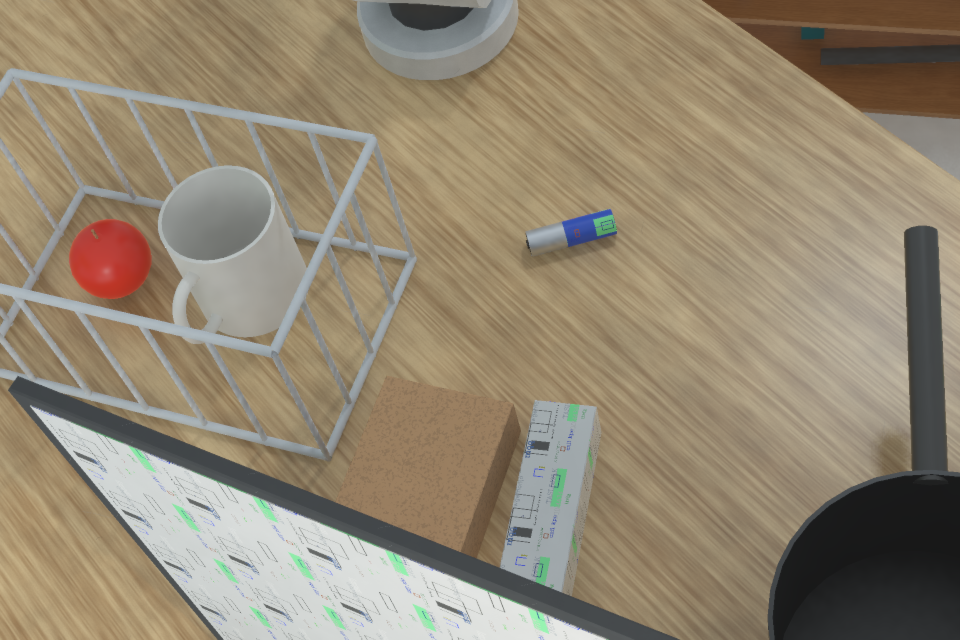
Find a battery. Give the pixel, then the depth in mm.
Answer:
(571, 232), 1202 mm

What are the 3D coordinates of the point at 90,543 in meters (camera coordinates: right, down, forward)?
(-0.291, 0.167, 1.142)

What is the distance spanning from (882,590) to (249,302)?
51.1cm

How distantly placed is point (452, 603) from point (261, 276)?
562 mm

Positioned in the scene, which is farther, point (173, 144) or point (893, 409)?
point (173, 144)

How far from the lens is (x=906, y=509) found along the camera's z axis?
3.234ft

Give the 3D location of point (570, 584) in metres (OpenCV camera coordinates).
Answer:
(0.062, 0.182, 1.051)

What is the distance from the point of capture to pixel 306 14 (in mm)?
1400

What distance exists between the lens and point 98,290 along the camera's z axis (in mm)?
1226

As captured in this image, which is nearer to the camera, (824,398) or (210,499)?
(210,499)

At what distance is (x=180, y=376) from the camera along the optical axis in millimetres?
1210

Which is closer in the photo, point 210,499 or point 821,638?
point 210,499

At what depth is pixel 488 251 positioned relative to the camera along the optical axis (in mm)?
1228

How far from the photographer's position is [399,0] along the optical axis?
50.42 inches

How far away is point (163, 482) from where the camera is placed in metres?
0.69

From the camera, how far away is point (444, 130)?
1302 mm

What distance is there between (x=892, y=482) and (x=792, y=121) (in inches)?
15.62

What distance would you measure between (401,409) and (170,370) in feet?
0.55
